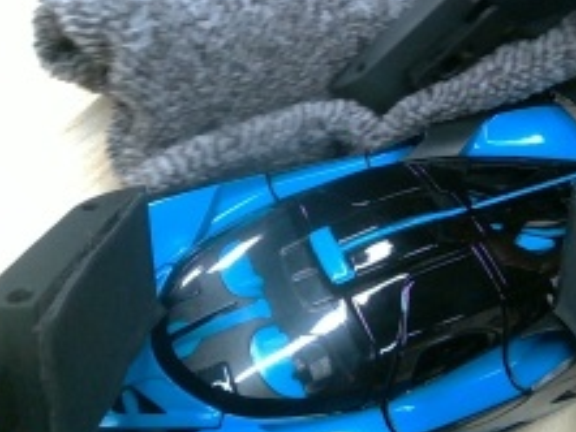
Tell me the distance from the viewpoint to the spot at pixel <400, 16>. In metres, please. approx. 0.130 metres
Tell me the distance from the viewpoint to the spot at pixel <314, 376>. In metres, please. approx. 0.094 metres
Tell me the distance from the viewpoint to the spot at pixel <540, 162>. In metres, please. approx. 0.108 metres
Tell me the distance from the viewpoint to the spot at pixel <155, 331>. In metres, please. approx. 0.093 metres
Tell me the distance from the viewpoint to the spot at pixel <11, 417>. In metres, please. approx. 0.064 metres
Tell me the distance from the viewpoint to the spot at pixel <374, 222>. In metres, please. approx. 0.104 metres
